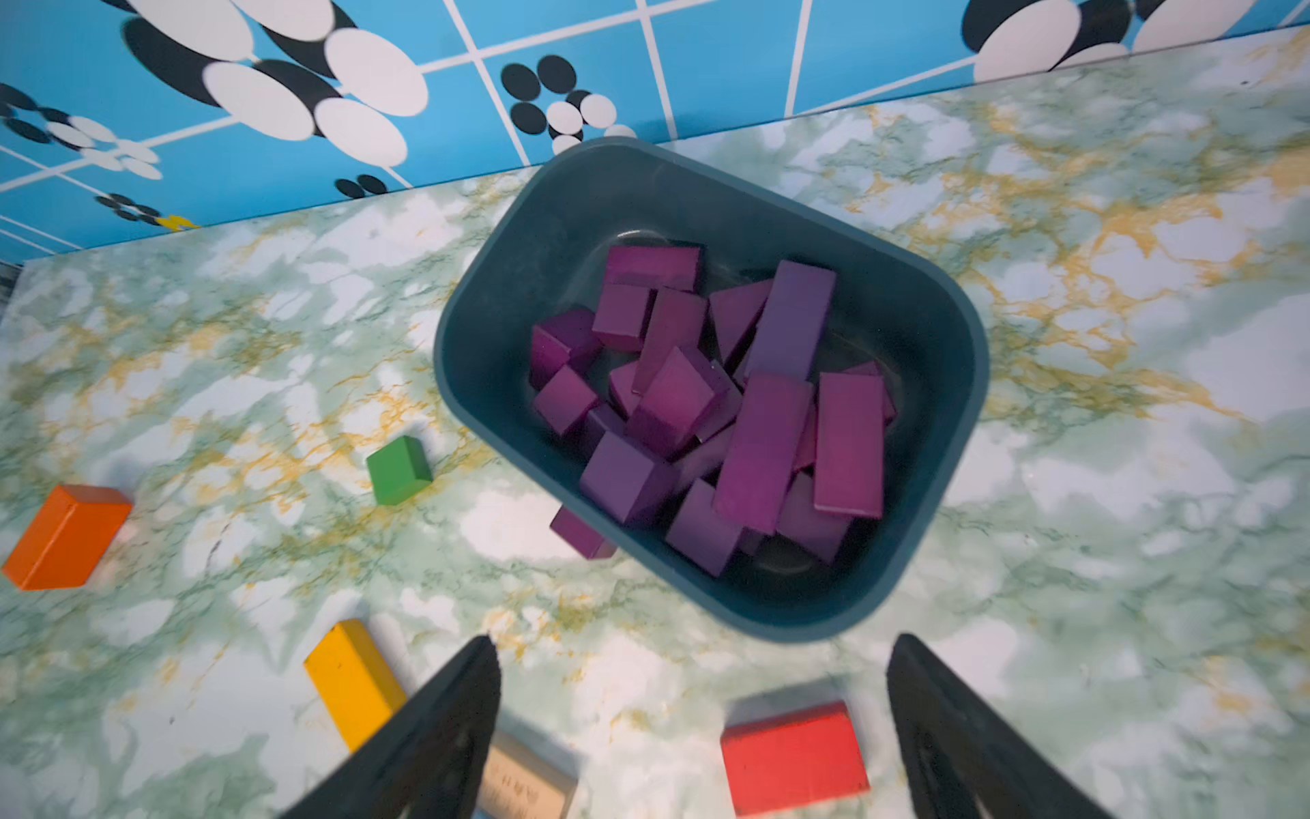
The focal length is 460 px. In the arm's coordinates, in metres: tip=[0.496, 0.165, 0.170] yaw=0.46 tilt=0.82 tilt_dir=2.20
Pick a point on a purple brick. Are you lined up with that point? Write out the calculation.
Purple brick: pixel (752, 479)
Going straight down, the gripper lands at: (724, 622)
Offset right in the picture ≈ 0.013 m
Offset up in the picture ≈ 0.053 m
Picture right, in the arm's axes = (cos(yaw), sin(yaw)) = (cos(0.46), sin(0.46)) = (0.896, 0.444)
Picture up, in the arm's axes = (-sin(yaw), cos(yaw)) = (-0.444, 0.896)
Move = offset right · picture right + offset up · picture up = 0.013 · (0.896, 0.444) + 0.053 · (-0.444, 0.896) = (-0.012, 0.053) m
Goal = tip + move = (0.496, 0.165) + (-0.012, 0.053) = (0.484, 0.218) m
Length of the move = √((-0.012)² + 0.053²) = 0.054 m
Lined up (within 0.02 m)? 0.054 ≥ 0.02, so no
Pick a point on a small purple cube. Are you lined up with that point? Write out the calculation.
Small purple cube: pixel (566, 399)
Going straight down, the gripper lands at: (724, 622)
Offset right in the picture ≈ -0.087 m
Offset up in the picture ≈ 0.100 m
Picture right, in the arm's axes = (cos(yaw), sin(yaw)) = (cos(0.46), sin(0.46)) = (0.896, 0.444)
Picture up, in the arm's axes = (-sin(yaw), cos(yaw)) = (-0.444, 0.896)
Move = offset right · picture right + offset up · picture up = -0.087 · (0.896, 0.444) + 0.100 · (-0.444, 0.896) = (-0.122, 0.051) m
Goal = tip + move = (0.496, 0.165) + (-0.122, 0.051) = (0.374, 0.216) m
Length of the move = √((-0.122)² + 0.051²) = 0.132 m
Lined up (within 0.02 m)? 0.132 ≥ 0.02, so no
